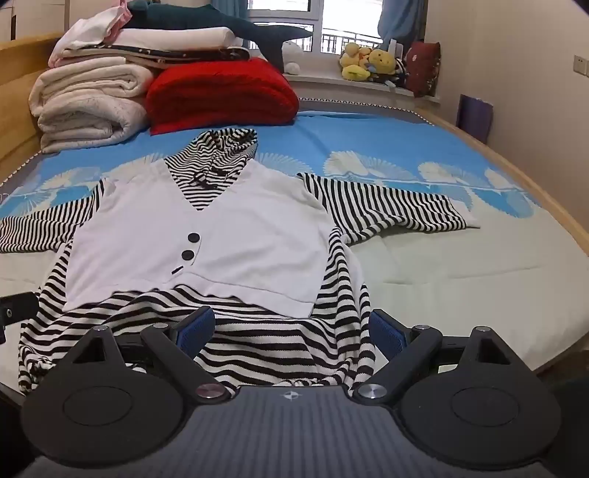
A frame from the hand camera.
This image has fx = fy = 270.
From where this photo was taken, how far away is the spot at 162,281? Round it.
Its depth is about 36 centimeters.

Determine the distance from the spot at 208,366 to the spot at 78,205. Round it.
Roughly 49 centimeters in a straight line.

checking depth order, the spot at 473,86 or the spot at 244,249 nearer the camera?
The spot at 244,249 is nearer.

